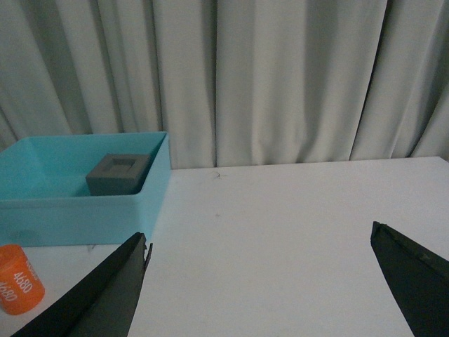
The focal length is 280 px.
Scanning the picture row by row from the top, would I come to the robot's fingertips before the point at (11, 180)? no
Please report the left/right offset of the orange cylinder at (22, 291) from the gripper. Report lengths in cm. left by 26.3
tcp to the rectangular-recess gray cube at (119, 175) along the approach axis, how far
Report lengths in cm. 34.5
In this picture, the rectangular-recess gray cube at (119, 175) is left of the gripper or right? left
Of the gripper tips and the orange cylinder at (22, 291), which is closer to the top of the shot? the gripper tips
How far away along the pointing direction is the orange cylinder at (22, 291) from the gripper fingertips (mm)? 150
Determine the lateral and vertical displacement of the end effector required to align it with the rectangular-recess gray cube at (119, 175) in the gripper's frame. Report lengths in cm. left by 19.5 / down by 18.1
